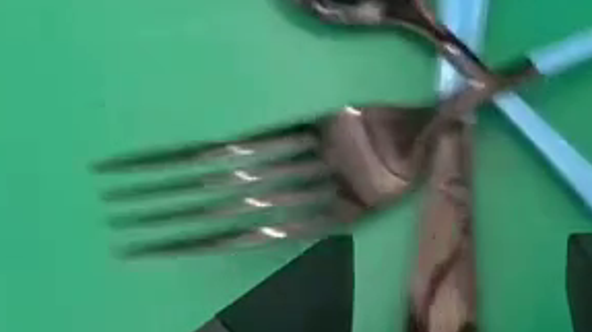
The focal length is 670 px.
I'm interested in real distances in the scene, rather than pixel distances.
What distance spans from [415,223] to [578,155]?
0.038 m

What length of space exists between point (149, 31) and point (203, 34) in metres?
0.015

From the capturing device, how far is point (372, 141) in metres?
0.149

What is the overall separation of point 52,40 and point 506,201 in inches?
4.87

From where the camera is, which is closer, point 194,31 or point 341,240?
point 341,240

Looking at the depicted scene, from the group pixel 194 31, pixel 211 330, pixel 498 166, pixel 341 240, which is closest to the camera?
pixel 211 330

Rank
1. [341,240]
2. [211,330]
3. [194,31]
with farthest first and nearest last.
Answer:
[194,31] > [341,240] > [211,330]

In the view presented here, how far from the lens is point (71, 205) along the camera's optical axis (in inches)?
6.60

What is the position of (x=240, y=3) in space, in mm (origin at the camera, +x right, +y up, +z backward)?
(-13, 42, -174)

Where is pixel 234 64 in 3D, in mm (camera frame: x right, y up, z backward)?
(-14, 25, -168)

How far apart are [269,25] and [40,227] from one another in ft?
0.236

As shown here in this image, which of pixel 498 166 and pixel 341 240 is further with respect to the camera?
pixel 498 166

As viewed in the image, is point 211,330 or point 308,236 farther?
point 308,236

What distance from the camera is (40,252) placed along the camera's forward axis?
0.544 ft

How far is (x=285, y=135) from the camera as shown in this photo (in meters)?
0.156

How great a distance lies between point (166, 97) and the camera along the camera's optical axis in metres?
0.171

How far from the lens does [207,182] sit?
16.0cm

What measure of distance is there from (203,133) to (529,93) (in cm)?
7.7

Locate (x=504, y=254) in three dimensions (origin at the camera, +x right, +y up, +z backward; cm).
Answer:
(4.4, -1.9, -13.6)

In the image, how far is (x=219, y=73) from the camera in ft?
0.554

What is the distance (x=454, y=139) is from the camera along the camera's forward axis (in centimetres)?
14.5

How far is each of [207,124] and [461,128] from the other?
0.060 m

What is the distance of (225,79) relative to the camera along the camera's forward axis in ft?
0.550
